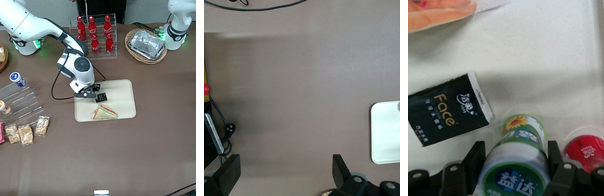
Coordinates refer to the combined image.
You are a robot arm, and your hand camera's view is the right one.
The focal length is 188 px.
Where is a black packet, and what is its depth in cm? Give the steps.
Position in the image: (444, 109)
Edges: (437, 85), (456, 136)
Span in pixels = sqrt((456 - 437)^2 + (136 - 85)^2) = 54 px
Real span: about 5.2 cm
Distance = focal length * real span / span in pixels = 188 * 5.2 / 54 = 18.1 cm
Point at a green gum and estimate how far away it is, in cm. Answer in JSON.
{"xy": [517, 158], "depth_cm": 12.6}
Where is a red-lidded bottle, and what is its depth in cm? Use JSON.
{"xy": [590, 153], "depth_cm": 18.4}
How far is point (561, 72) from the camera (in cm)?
19.9
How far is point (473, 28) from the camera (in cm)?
18.8
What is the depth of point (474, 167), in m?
0.12
